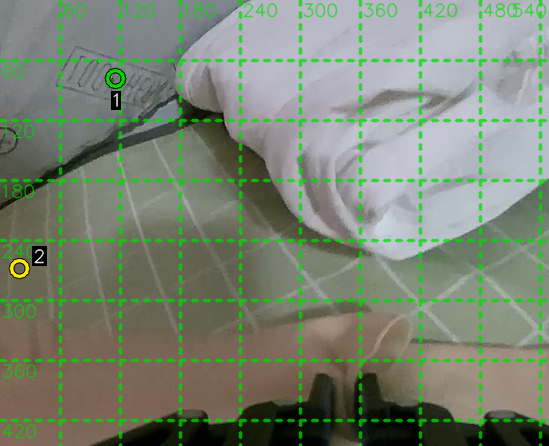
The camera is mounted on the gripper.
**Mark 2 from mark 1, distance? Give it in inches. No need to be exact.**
Roughly 7 in.

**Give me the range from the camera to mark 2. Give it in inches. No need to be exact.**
Roughly 12 in.

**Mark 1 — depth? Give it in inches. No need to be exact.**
Roughly 15 in.

